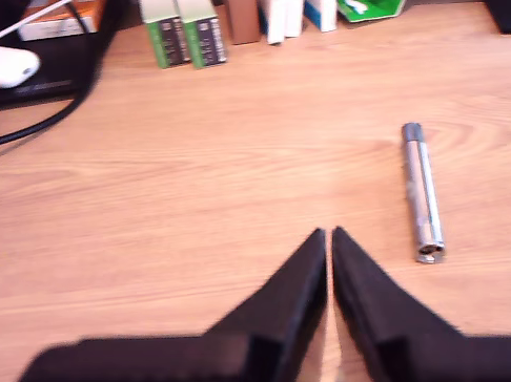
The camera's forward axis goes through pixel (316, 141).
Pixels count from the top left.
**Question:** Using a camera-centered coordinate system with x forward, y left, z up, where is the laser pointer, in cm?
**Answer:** (28.5, -6.4, -3.1)

